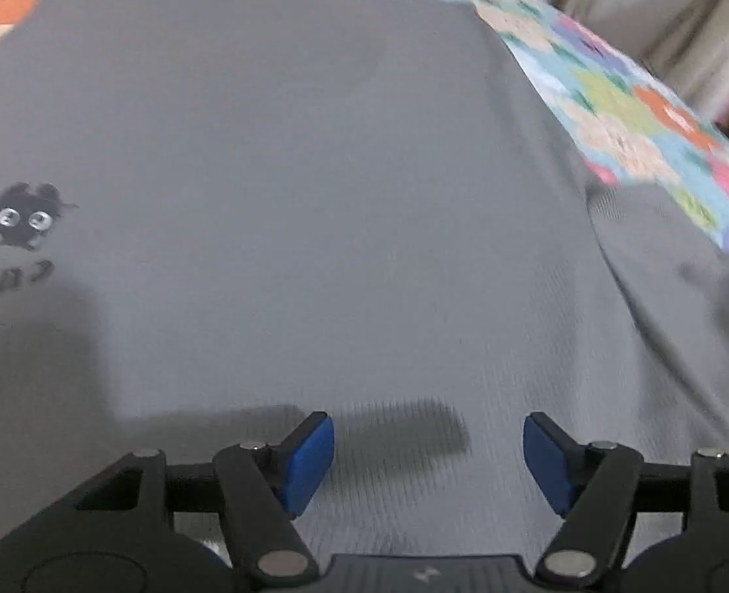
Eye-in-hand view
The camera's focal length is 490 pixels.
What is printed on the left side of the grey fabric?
It has a small dark cartoon creature with two round, pale eyes, and some dark marks below it.
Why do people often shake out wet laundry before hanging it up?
Shaking it out helps remove creases so it dries smoother.
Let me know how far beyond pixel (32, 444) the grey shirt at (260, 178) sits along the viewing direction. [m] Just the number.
0.103
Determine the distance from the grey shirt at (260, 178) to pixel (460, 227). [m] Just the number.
0.104
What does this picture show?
A black gripper with blue-tipped fingers is held over a grey piece of clothing spread out on a colourful flowered cloth.
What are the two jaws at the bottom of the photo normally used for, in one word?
Gripping
